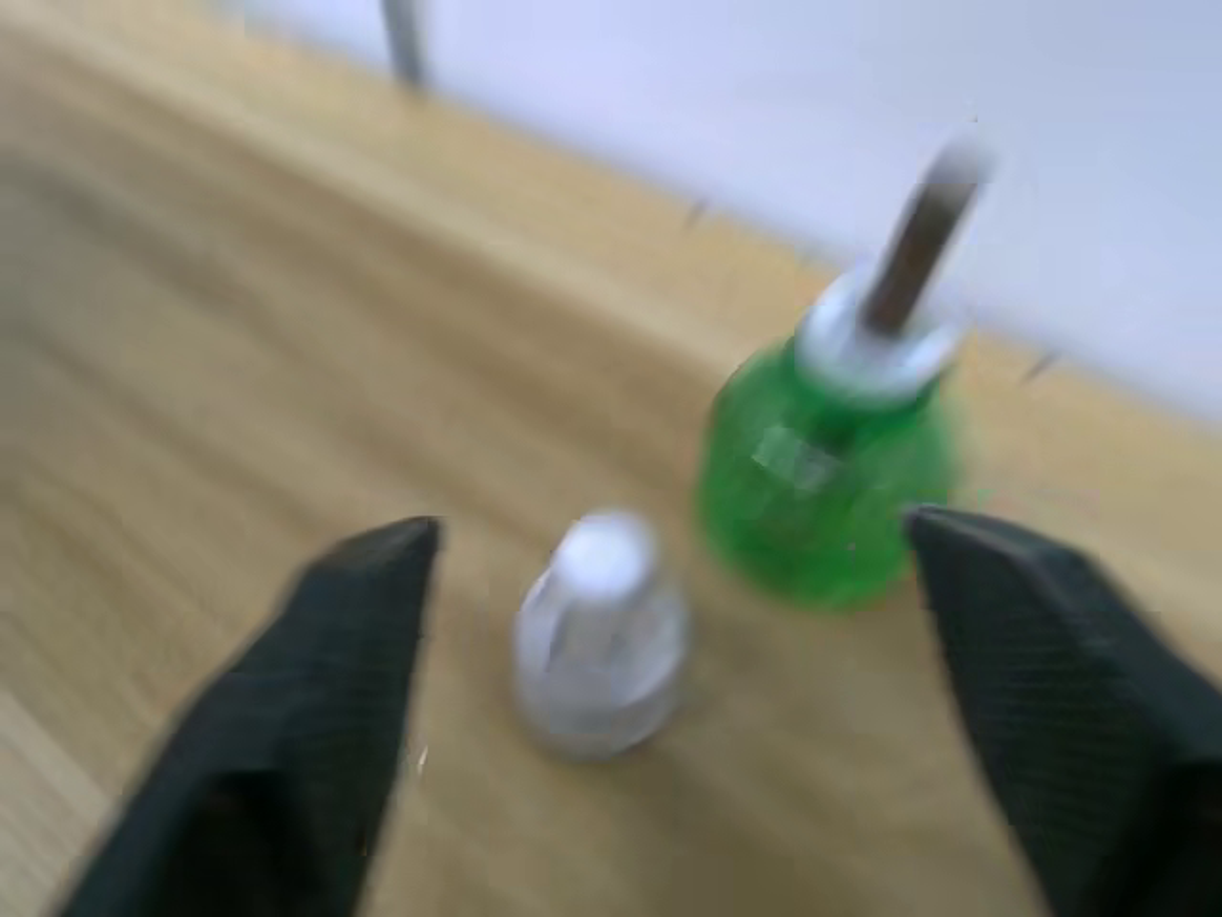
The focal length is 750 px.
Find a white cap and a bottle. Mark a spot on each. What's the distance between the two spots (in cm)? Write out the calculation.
White cap: pixel (863, 363), depth ≈ 11.3 cm
Bottle: pixel (600, 650), depth ≈ 12.5 cm
Gap in the image plane ≈ 6.1 cm
Depth gap = 12.5 - 11.3 = 1.2 cm
Straight-line distance = √(gap in the image plane² + depth gap²) = √(6.1² + 1.2²) = 6.2 cm
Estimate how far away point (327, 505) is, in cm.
17.1
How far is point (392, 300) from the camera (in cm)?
21.5
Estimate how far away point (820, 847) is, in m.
0.126
